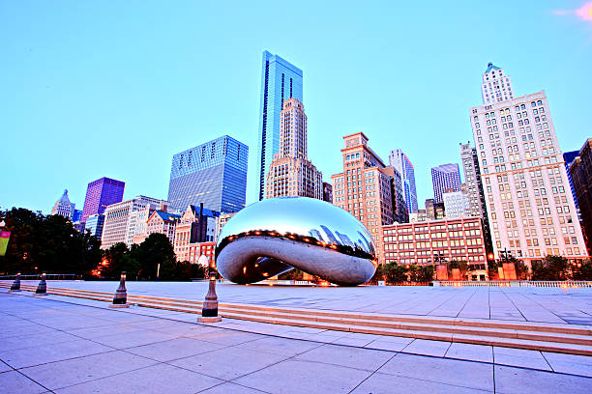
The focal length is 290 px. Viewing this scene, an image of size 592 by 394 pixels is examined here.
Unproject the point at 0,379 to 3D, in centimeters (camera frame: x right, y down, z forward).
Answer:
(-400, 247, 387)

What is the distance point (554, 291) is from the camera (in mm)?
19484

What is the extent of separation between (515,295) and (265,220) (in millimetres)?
15165

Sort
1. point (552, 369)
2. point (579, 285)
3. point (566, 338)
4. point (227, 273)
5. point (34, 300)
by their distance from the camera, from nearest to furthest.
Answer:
point (552, 369)
point (566, 338)
point (34, 300)
point (227, 273)
point (579, 285)

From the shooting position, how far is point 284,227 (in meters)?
19.1

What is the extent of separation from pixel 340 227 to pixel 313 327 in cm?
1190

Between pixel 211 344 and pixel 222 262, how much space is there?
1746 centimetres

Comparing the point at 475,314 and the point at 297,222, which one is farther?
the point at 297,222

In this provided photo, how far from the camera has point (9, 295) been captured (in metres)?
17.4

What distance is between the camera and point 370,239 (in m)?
21.8

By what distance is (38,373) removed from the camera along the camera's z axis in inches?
163

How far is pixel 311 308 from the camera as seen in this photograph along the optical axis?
9.58 meters

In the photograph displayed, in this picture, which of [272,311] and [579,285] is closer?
[272,311]

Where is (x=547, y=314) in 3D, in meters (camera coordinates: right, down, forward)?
(6.98, 3.27, 7.96)

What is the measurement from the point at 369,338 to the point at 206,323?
4.75m

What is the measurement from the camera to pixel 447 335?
6320mm

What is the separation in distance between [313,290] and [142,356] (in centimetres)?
1651

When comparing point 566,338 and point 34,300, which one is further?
point 34,300

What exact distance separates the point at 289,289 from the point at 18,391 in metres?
19.6

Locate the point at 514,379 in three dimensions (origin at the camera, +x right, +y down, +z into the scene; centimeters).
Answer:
(299, 250, 392)

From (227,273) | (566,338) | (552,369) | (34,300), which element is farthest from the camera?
(227,273)

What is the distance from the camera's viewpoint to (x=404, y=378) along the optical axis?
4.01 metres

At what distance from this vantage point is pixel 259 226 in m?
19.8
